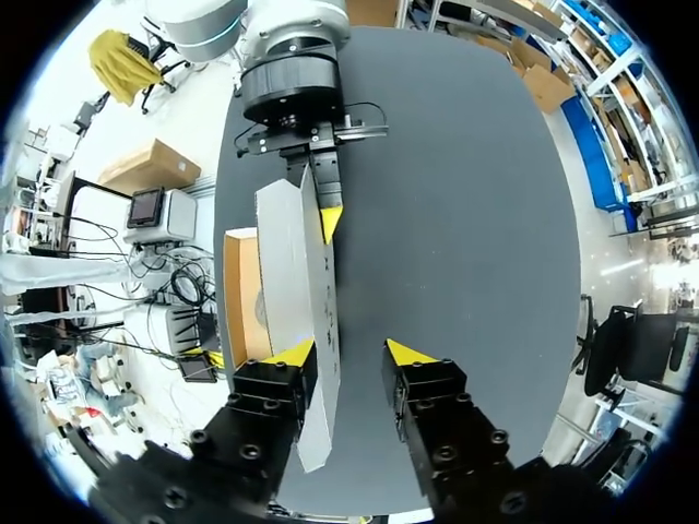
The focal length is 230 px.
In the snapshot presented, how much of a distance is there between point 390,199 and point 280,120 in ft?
0.67

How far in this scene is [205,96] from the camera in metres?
1.17

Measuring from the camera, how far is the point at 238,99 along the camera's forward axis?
0.33 meters

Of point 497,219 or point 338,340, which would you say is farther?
point 497,219

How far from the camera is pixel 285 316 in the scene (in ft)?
0.43

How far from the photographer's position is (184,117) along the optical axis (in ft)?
3.83

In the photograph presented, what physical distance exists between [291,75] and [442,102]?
1.176 feet

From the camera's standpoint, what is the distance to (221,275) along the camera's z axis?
1.025 ft

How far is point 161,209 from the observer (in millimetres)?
766

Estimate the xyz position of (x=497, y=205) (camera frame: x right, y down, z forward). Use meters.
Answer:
(0.237, -0.093, 0.314)

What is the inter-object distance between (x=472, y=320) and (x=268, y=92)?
0.36 meters

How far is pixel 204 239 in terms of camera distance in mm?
983

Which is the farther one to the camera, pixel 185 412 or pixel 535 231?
pixel 185 412

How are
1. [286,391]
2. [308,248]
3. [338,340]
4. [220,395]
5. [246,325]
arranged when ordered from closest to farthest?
1. [286,391]
2. [308,248]
3. [338,340]
4. [246,325]
5. [220,395]

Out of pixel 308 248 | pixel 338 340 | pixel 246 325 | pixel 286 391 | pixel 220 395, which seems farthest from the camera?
pixel 220 395

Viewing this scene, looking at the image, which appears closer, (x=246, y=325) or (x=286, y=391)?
(x=286, y=391)

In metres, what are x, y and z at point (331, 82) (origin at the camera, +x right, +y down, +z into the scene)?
(-0.012, -0.108, 0.107)

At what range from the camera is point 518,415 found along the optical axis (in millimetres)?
293

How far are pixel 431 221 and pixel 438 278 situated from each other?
8.3 cm

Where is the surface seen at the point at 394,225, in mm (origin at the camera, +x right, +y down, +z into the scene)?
(59, -52, 313)

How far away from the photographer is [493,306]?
306 mm

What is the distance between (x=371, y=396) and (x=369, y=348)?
0.08 metres

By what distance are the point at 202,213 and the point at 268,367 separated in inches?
47.43
